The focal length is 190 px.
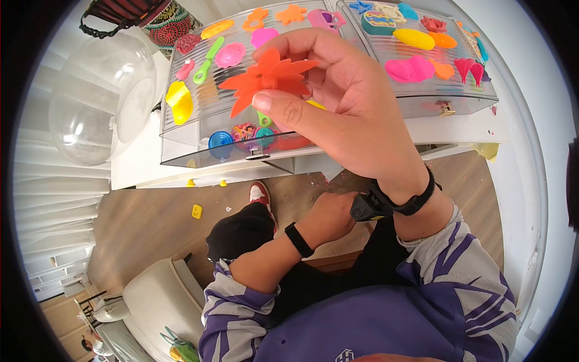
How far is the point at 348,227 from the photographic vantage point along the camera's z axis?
36.8cm

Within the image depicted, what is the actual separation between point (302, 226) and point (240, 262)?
155 millimetres

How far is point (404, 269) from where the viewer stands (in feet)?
0.91

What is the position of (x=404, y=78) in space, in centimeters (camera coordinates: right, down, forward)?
(15.2, -15.1, 20.0)

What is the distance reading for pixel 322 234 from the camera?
34.6 centimetres

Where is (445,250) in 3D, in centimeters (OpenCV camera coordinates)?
(23.0, 10.3, 20.7)

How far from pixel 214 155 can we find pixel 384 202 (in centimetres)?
31.5

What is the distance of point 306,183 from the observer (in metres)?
1.02

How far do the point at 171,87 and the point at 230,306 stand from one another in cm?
40.7

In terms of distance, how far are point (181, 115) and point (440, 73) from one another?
420mm

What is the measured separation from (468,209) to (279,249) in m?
1.49

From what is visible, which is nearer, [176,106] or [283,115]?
[283,115]

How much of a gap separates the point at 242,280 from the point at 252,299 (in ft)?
0.15

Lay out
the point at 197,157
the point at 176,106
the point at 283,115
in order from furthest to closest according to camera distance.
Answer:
the point at 197,157 → the point at 176,106 → the point at 283,115

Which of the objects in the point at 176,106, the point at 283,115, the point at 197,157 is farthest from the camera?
the point at 197,157

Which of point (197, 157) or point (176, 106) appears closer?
point (176, 106)

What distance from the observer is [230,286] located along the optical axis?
1.018ft

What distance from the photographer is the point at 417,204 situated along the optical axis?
0.585 feet

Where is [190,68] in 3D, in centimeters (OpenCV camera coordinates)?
(-18.4, -20.0, 23.3)

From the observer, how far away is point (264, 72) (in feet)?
0.36

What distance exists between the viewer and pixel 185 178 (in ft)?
1.75

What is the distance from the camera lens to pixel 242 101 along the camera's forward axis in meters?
0.13
